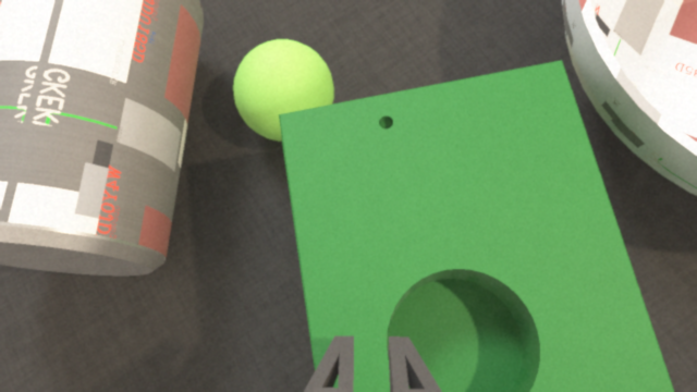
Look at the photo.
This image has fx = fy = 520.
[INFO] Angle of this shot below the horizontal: 72°
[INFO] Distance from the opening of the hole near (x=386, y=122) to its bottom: 3 millimetres
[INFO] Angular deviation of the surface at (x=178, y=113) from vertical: 0°
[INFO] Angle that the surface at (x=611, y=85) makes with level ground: 89°
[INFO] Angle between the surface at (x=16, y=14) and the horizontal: 4°
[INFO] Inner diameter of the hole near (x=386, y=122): 4 millimetres
